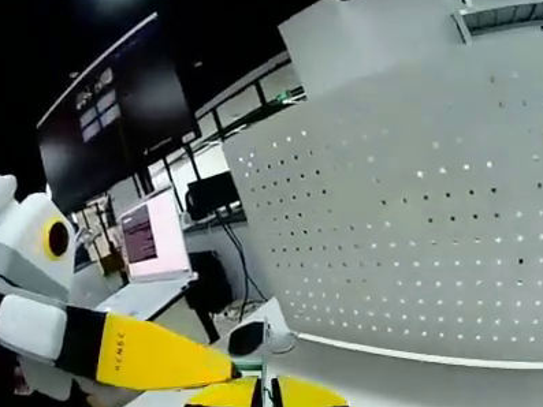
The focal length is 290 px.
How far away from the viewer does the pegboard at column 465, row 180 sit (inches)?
9.5 inches

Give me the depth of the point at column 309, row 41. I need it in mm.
2717 millimeters

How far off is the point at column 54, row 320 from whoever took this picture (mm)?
83 millimeters

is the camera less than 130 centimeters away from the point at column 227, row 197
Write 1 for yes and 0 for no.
0

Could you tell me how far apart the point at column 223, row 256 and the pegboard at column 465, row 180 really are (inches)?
102.7 inches

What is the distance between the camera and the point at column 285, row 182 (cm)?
40.5 centimeters

